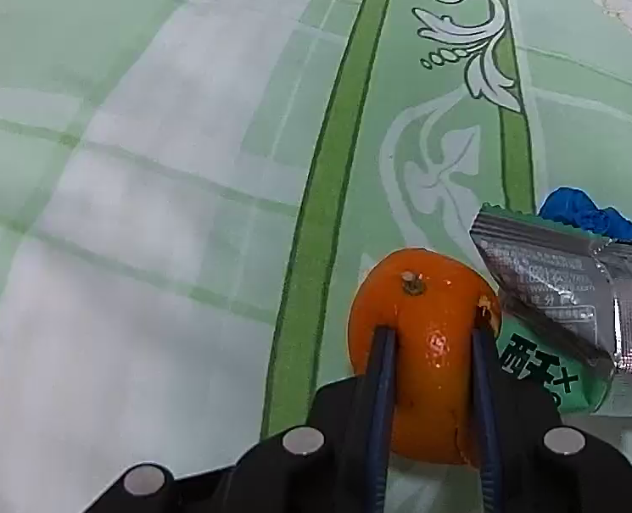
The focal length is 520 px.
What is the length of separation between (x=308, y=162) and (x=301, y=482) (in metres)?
0.148

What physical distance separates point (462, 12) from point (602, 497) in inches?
12.47

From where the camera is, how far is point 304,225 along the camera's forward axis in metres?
0.190

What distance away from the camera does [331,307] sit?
0.569 feet

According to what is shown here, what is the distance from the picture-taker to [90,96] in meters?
0.201

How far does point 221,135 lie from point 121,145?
4.1 centimetres

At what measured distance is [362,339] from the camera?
131mm

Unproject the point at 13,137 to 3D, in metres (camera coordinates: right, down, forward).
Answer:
(-0.125, -0.043, 0.181)

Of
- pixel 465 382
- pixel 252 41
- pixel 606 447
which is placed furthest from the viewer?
pixel 252 41

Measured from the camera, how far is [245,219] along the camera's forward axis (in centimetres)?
18.6

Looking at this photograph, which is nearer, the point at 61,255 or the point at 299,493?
the point at 299,493

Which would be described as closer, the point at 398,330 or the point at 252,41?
the point at 398,330

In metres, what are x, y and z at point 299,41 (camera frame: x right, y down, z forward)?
(-0.012, -0.108, 0.252)

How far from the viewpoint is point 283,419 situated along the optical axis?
0.149 meters

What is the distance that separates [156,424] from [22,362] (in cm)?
4.6

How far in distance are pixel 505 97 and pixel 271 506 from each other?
9.73 inches

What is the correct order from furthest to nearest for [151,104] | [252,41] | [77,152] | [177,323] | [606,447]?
[252,41] > [151,104] > [77,152] > [177,323] > [606,447]

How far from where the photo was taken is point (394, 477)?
144 millimetres

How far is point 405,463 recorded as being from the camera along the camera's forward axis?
147mm

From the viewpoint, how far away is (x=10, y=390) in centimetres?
13.3

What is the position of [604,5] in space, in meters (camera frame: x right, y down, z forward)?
(0.232, -0.210, 0.348)
